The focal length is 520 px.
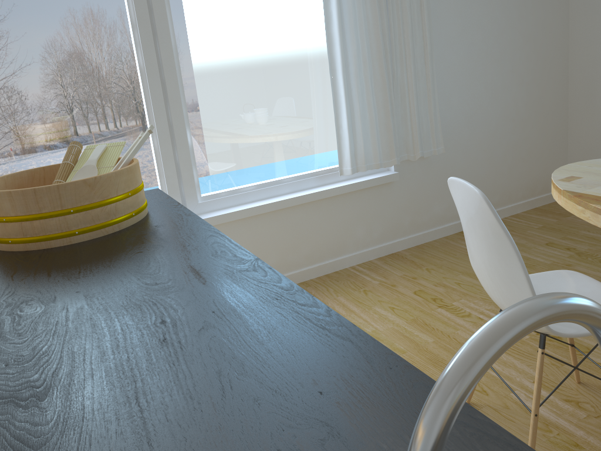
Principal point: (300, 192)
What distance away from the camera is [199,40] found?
275 cm

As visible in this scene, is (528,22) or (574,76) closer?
(528,22)

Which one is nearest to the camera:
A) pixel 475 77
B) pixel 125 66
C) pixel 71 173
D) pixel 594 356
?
pixel 71 173

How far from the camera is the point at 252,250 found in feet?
9.81

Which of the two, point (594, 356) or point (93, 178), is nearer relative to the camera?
point (93, 178)

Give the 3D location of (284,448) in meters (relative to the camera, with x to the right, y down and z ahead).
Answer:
(-0.01, 0.23, 0.46)

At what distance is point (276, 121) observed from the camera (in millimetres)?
3029

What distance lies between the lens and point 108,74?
257 centimetres

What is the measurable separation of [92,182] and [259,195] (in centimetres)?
187

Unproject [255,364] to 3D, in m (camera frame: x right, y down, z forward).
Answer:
(-0.05, 0.20, 0.60)

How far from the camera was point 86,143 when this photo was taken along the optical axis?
8.45ft

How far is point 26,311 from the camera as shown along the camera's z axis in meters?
0.82

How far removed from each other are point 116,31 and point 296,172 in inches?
49.4

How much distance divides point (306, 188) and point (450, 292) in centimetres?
102

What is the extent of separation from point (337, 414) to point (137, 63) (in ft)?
8.05

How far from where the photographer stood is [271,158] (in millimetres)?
3051

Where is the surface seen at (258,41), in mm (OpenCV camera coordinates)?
(-234, -844, 2900)

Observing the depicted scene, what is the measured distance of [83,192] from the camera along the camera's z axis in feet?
3.77

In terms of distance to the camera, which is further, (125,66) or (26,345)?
(125,66)

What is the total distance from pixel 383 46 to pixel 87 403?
2.82 metres

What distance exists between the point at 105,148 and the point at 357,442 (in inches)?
48.3

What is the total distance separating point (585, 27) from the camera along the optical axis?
3.79m

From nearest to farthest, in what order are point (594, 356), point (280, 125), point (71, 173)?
point (71, 173)
point (594, 356)
point (280, 125)
